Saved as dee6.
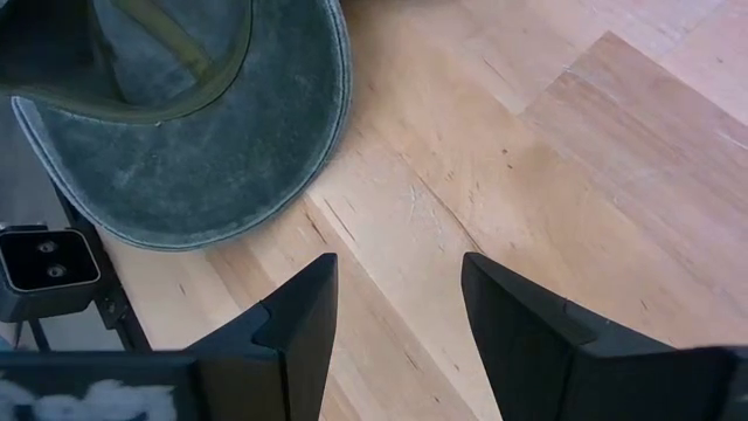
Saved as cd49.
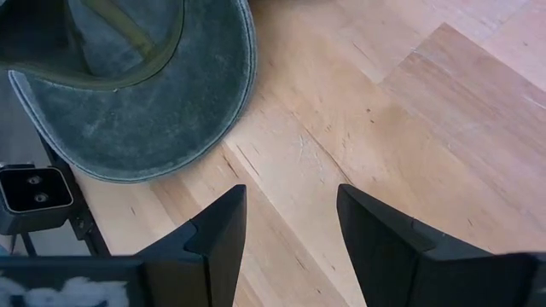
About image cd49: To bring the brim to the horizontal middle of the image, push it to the right.
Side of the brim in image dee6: left.
